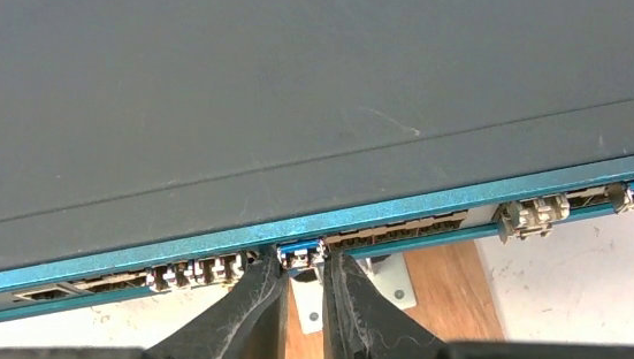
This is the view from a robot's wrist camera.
Camera-to-surface at (465,63) range?
Answer:
0.147 m
Can you see whether the surface at (84,89) or the surface at (460,201) is farther from the camera?
Answer:
The surface at (84,89)
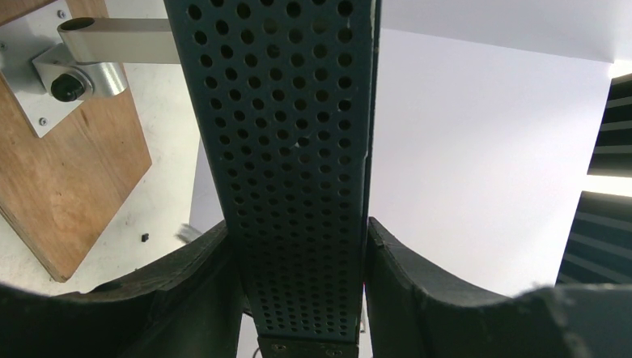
Camera-to-surface at (462,165) range?
Answer:
0.881 m
Can you see whether the surface at (277,350) or the surface at (86,51) is farther from the camera?
Answer:
The surface at (86,51)
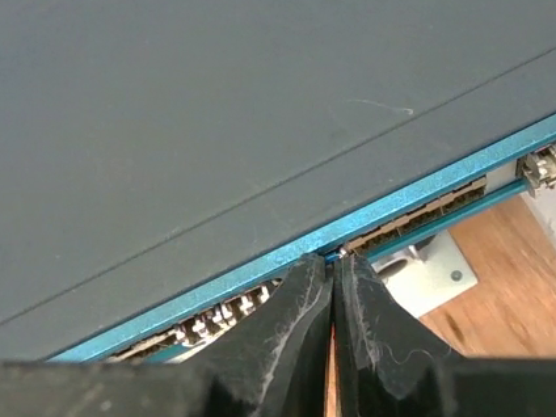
Camera-to-surface at (404,244) range?
Answer:
0.173 m
Can you see whether the surface at (438,5) or the surface at (165,26) is farther from the camera?
Answer:
The surface at (165,26)
